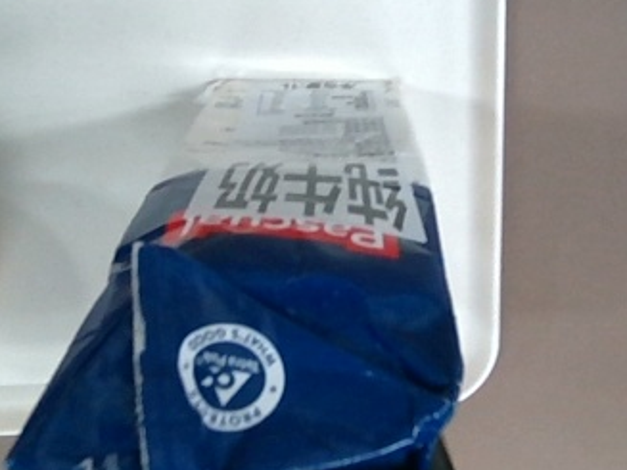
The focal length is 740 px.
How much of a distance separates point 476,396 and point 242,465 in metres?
0.251

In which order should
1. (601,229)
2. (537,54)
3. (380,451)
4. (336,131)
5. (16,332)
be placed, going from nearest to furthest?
(380,451)
(336,131)
(537,54)
(601,229)
(16,332)

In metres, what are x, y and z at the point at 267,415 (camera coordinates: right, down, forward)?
(-0.007, 0.028, 0.117)

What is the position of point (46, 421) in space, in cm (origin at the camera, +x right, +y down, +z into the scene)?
(-3.9, 2.7, 11.2)

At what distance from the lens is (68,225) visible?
0.305 m

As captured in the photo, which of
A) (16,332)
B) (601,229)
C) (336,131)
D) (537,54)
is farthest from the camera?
(16,332)

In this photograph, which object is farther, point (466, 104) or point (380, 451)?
point (466, 104)

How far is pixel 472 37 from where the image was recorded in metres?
0.267

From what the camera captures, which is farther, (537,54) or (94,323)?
(537,54)

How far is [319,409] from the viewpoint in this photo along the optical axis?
0.119 metres

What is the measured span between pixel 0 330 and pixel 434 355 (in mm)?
255

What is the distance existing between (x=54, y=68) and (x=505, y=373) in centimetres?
23.1

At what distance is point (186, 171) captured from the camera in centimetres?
18.0

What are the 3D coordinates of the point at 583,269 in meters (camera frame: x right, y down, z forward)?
(0.115, 0.014, 0.315)

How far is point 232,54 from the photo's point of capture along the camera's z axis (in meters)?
0.272

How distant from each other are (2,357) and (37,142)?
104mm

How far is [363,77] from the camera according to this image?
275mm

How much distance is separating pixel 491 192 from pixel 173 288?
0.193 m

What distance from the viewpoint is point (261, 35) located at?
0.269 m

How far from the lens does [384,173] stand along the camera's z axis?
0.183 m

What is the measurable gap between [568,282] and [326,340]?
0.722ft

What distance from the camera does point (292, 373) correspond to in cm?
12.1

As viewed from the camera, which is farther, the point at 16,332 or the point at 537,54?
the point at 16,332
